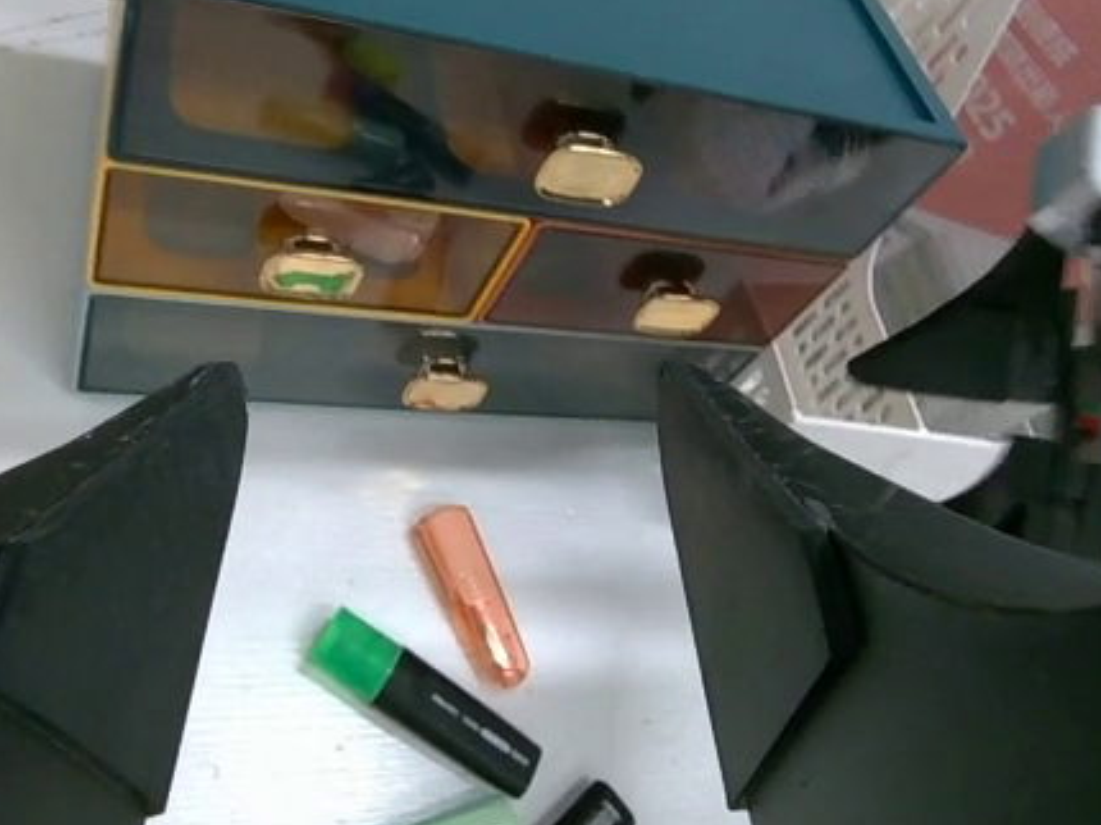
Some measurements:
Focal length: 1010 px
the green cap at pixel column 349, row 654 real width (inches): 1.3
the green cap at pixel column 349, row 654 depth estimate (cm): 40.7
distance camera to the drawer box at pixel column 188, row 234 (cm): 37.5
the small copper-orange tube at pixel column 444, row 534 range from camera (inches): 18.1
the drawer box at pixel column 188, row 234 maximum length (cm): 15.9
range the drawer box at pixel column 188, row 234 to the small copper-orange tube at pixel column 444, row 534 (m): 0.184
